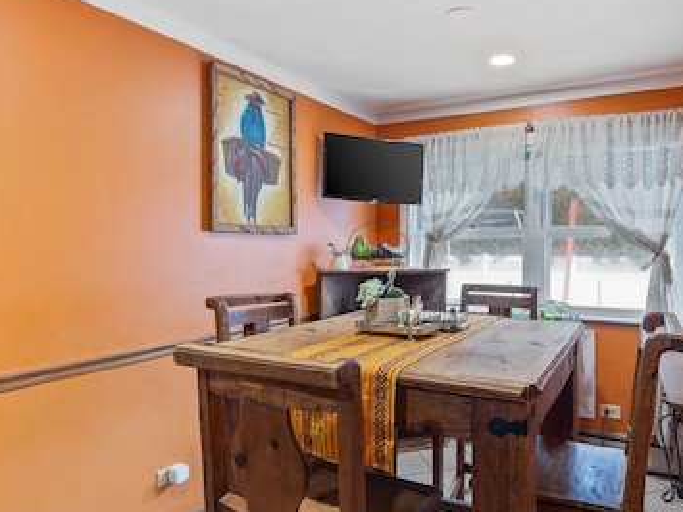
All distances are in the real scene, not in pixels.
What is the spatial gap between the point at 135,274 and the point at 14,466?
81cm

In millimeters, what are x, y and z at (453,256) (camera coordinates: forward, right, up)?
(3746, 899, -7)

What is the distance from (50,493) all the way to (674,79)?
3753 millimetres

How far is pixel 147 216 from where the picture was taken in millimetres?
2384

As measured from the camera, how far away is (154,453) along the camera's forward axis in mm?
2397

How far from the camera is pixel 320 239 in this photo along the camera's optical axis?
348cm

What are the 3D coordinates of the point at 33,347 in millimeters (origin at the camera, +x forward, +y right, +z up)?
(2006, -1096, -336)

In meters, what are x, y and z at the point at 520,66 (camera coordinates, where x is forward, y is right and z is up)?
(2.80, 1.08, 1.13)

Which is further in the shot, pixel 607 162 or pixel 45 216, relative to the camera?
pixel 607 162

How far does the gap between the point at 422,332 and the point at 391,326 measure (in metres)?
0.14

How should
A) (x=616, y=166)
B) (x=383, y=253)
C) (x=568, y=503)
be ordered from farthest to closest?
(x=383, y=253) → (x=616, y=166) → (x=568, y=503)

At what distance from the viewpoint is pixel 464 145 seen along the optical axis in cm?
353

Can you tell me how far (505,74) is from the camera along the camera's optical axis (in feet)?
9.66

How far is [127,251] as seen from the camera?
231 centimetres

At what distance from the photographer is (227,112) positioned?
2733 millimetres

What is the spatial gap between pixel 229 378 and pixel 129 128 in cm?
165

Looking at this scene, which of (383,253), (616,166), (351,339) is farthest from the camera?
(383,253)

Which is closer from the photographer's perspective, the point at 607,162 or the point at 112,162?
the point at 112,162

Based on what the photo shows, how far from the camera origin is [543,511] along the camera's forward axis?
129 centimetres

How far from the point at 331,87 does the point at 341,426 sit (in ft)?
9.40

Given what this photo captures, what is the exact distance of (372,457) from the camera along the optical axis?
48.0 inches

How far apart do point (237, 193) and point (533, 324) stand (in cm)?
171
